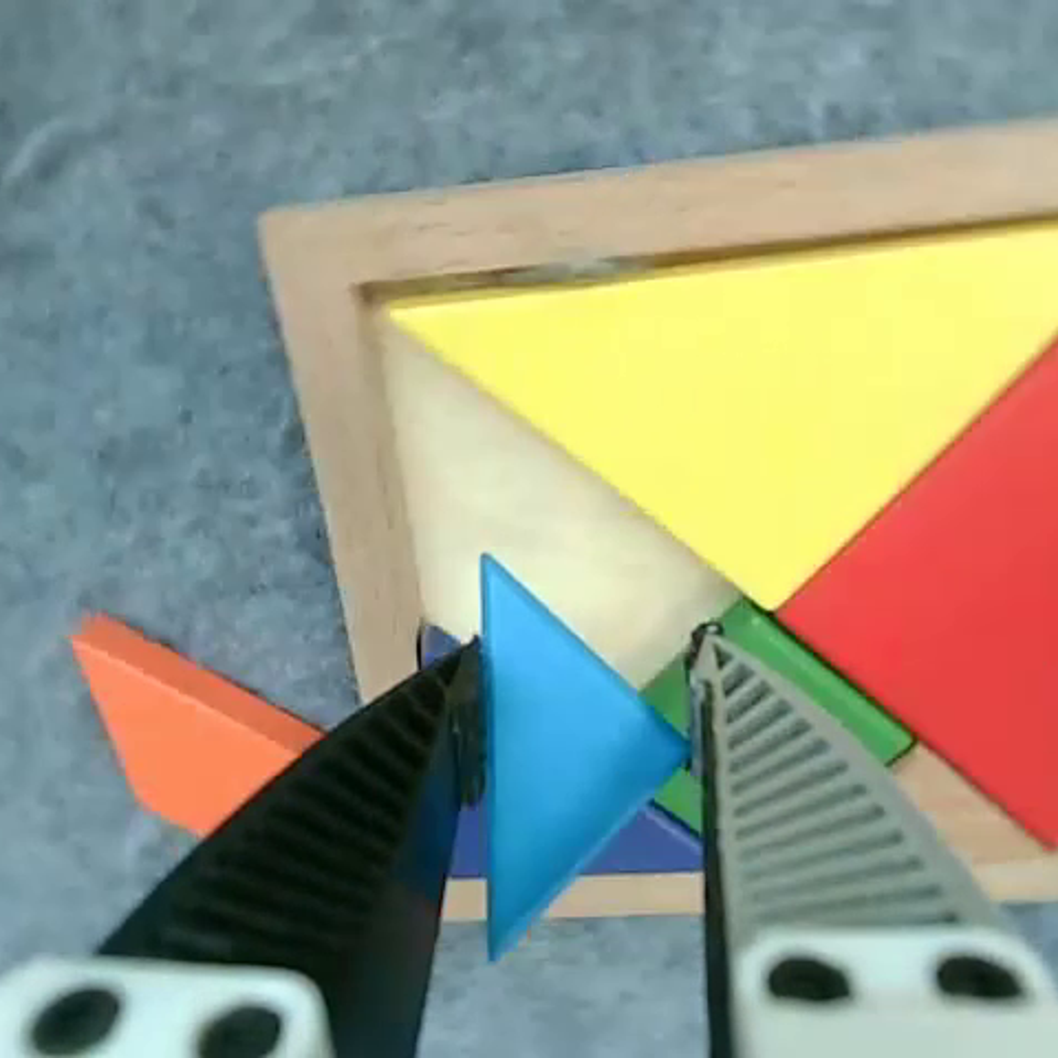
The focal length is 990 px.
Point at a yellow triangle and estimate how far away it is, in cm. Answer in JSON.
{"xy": [757, 397], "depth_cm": 13.1}
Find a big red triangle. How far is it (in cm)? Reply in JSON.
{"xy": [962, 607], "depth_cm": 14.4}
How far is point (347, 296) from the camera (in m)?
0.13
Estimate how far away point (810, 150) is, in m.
0.12
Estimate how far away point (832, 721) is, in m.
0.11
